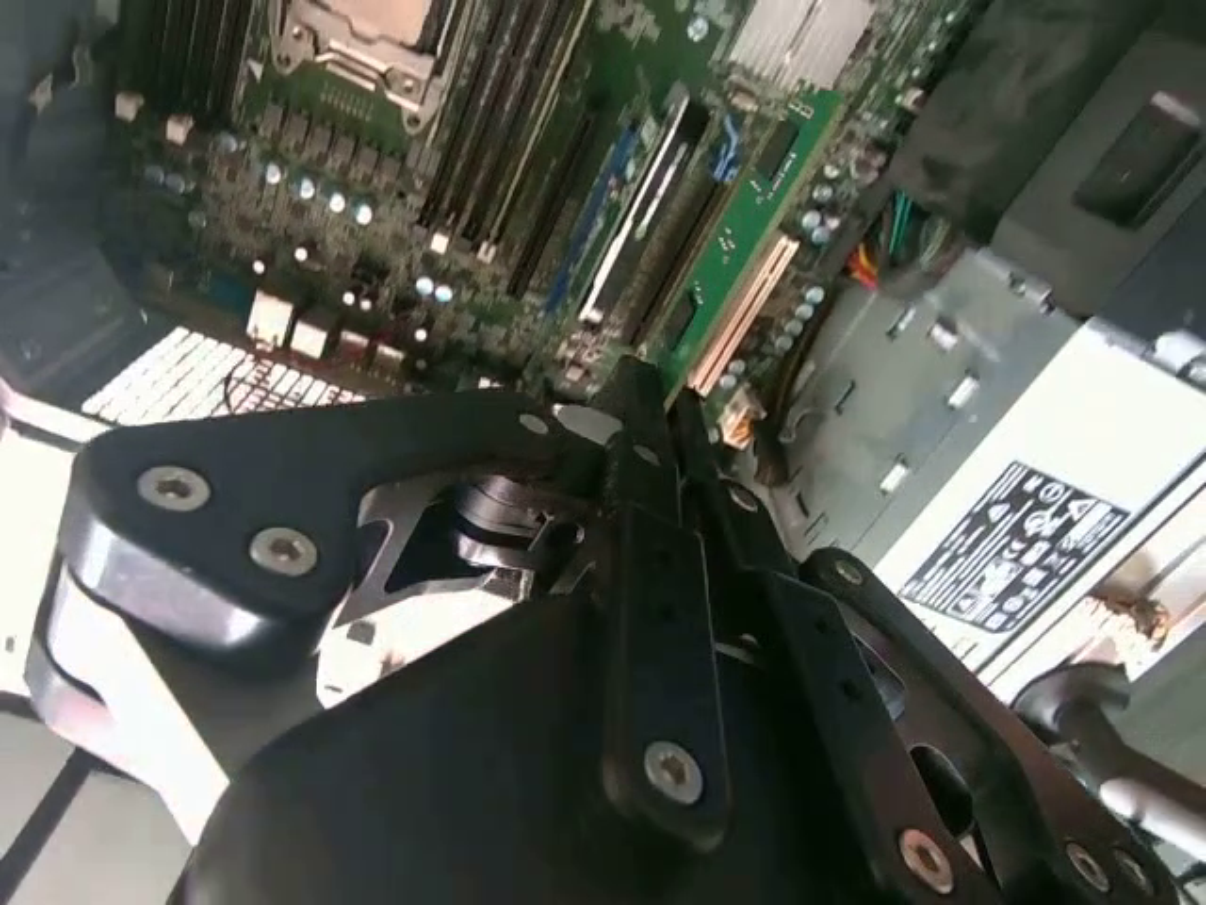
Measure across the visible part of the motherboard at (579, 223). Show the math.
Real span ≈ 33.6 cm
Opposite edges: (123, 223), (865, 223)
Apparent span = 865 - 123 = 742 px
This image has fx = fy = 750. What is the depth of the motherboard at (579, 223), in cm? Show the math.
Distance from the camera = focal length × real span / apparent span = 750 × 33.6 / 742 = 34.0 cm
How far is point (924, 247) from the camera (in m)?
0.281
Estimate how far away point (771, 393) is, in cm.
37.6
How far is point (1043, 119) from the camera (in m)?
0.225
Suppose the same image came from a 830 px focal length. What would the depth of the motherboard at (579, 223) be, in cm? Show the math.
Distance from the camera = focal length × real span / apparent span = 830 × 33.6 / 742 = 37.6 cm
